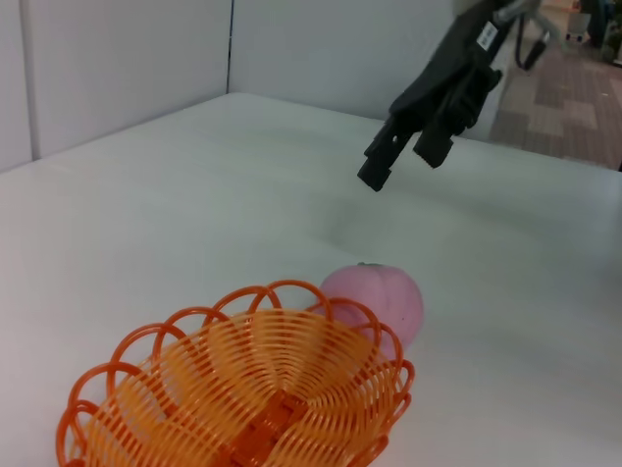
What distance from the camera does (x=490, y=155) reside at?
791 mm

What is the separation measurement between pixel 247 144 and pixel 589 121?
271.6 cm

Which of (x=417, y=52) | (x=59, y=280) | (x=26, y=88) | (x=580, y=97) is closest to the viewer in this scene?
(x=59, y=280)

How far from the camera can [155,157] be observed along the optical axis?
0.631 metres

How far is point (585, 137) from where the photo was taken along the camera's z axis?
2683 mm

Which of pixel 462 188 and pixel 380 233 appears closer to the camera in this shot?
pixel 380 233

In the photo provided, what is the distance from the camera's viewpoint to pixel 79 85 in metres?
0.590

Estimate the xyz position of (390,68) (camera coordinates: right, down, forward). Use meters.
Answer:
(0.110, -0.229, 0.834)

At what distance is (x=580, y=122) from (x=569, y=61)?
5.146 feet

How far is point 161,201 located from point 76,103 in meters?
0.149

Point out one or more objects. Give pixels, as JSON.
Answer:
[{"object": "basket", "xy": [246, 391]}]

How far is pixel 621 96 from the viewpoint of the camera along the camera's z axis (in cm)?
356.6

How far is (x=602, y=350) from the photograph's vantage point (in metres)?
0.415

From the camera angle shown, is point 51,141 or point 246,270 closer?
point 246,270

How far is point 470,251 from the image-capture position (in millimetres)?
526

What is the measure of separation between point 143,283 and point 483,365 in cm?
23.4

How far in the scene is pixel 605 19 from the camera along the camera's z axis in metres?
4.169

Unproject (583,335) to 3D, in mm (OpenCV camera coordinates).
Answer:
(193, 72, 430)
